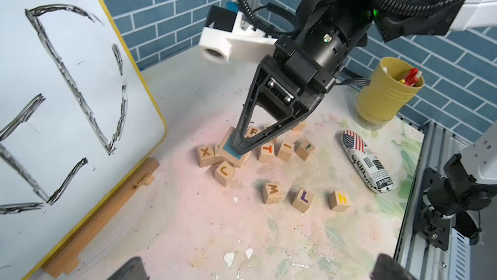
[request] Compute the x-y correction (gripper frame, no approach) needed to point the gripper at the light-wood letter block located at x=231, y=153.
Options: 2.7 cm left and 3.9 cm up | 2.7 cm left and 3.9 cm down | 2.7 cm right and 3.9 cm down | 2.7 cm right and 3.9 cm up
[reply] 2.7 cm left and 3.9 cm down
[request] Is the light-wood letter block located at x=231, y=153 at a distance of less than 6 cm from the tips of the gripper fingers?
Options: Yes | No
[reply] No
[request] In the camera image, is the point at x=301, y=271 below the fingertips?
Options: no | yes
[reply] yes
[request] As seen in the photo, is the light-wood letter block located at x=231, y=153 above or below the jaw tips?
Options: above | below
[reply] above
